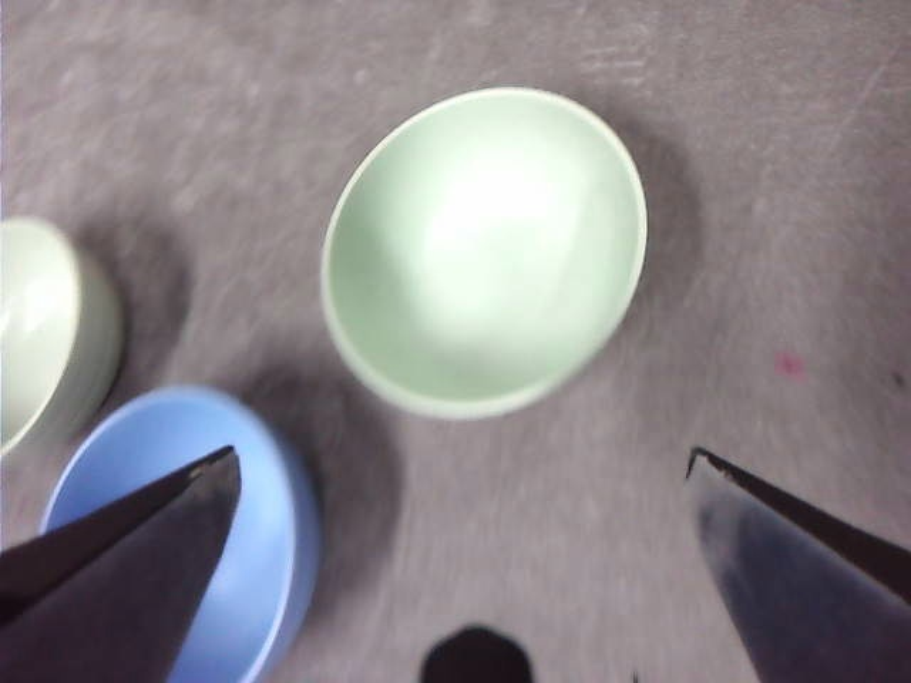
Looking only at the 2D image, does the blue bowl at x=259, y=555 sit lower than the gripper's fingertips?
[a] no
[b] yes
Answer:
[b] yes
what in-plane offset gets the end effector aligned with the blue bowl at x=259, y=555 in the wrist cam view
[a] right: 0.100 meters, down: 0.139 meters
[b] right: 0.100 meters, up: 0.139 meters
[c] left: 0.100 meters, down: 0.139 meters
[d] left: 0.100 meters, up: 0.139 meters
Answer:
[c] left: 0.100 meters, down: 0.139 meters
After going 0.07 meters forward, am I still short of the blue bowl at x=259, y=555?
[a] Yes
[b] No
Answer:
[a] Yes
